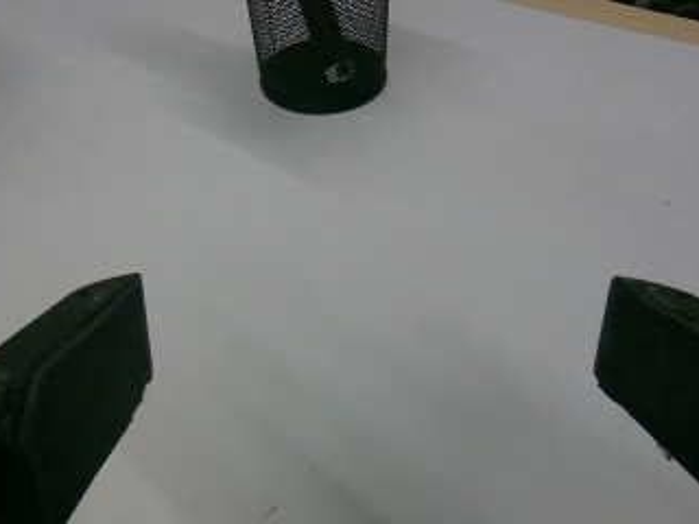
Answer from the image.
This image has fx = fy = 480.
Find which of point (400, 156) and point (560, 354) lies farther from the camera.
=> Point (400, 156)
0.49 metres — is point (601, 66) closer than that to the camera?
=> Yes
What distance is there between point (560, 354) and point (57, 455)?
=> 0.173 metres
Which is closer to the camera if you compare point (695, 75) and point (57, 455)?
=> Point (57, 455)
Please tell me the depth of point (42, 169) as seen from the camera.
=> 0.258 metres
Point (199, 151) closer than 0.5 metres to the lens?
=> Yes
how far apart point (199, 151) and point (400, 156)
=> 0.113 metres
